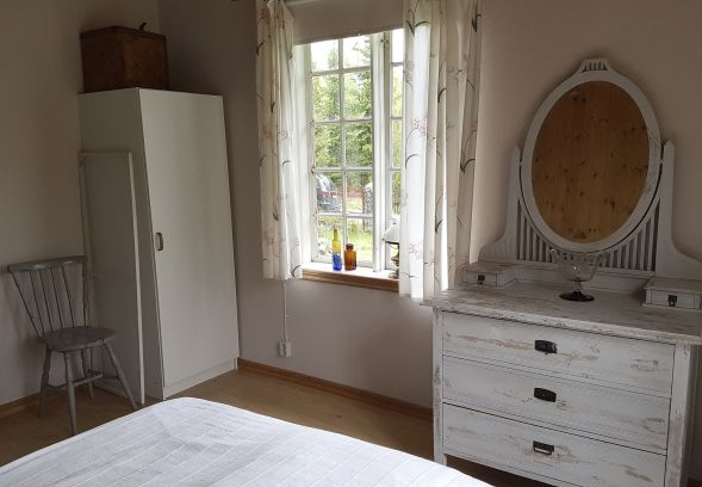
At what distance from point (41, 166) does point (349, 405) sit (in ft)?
7.07

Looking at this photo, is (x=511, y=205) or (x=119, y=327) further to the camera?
(x=119, y=327)

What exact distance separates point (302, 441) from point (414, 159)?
1.62 meters

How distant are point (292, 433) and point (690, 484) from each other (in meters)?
1.78

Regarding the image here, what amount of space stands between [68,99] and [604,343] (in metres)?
3.04

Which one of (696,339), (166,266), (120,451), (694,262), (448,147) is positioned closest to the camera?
(120,451)

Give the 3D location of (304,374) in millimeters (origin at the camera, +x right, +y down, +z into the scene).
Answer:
(-279, 784, 3476)

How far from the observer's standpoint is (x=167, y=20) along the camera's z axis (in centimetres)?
370

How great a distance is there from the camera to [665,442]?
188 centimetres

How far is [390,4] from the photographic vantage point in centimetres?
283

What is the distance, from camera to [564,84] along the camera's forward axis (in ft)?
7.85

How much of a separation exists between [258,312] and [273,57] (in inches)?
59.9

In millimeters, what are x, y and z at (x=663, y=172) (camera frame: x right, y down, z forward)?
(1198, -272, 2225)

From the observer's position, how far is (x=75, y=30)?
3.31m

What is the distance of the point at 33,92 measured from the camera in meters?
3.14

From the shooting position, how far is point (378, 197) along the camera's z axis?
3.12 meters

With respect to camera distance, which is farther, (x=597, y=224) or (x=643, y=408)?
(x=597, y=224)

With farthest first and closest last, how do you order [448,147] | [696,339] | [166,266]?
[166,266] → [448,147] → [696,339]

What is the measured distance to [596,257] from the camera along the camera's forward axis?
2354mm

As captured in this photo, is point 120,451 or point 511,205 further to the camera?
point 511,205

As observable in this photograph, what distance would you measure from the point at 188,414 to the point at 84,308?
2.07m

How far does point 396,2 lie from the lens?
9.22 feet

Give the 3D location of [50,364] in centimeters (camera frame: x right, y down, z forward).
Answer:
(-171, 69, 328)
